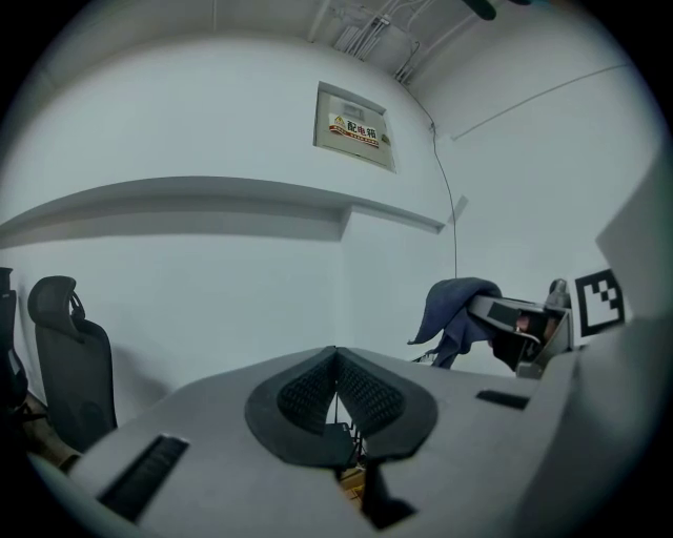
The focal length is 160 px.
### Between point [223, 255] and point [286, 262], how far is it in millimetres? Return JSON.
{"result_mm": 256}

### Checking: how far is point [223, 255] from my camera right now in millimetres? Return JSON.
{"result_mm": 545}

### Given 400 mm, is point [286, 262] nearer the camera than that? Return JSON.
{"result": false}

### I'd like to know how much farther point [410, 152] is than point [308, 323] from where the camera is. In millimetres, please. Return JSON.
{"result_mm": 173}

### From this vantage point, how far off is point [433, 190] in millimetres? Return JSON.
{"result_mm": 896}

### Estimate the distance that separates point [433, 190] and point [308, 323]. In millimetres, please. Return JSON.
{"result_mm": 1099}

